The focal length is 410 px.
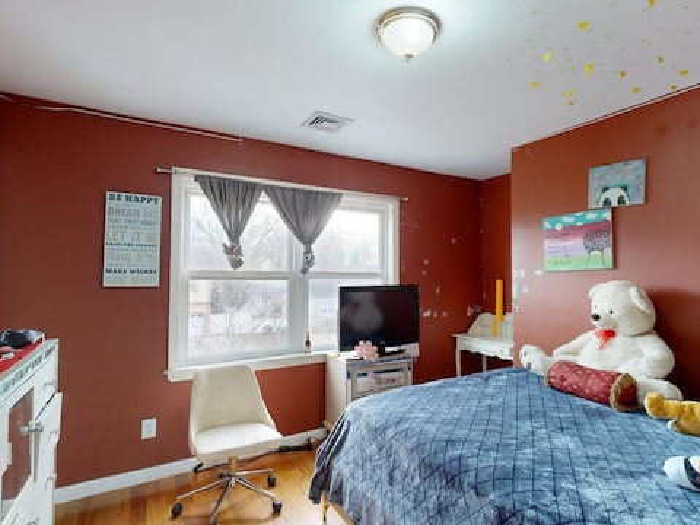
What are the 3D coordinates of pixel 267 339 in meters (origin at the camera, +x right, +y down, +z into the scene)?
(-0.63, 0.60, 3.30)

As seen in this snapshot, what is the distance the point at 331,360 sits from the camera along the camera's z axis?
10.9ft

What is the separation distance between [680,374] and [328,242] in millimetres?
2597

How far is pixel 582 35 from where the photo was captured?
1723 mm

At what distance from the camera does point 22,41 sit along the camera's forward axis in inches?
78.4

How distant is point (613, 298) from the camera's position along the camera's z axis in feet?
7.34

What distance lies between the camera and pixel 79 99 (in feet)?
8.48

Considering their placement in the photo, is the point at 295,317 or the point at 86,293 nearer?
the point at 86,293

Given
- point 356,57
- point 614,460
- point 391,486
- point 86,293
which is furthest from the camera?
point 86,293

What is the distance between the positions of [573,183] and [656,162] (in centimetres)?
51

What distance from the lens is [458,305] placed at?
406 cm

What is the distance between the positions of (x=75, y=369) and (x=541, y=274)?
3.11 metres

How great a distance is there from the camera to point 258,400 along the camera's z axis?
2747mm

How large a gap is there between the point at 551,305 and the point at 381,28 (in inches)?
85.1

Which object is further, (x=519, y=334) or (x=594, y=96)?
(x=519, y=334)

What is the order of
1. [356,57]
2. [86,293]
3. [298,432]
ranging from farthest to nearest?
[298,432], [86,293], [356,57]

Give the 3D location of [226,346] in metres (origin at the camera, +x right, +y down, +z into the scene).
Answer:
(-0.90, 0.63, 3.16)

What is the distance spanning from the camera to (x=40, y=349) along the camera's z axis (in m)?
1.53

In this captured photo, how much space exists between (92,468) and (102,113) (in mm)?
2194

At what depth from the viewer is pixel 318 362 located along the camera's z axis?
340 centimetres

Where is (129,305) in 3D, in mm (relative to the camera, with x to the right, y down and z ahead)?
(-1402, 277, 2775)

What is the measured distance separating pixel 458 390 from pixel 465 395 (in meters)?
0.11

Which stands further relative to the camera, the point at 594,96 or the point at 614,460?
the point at 594,96
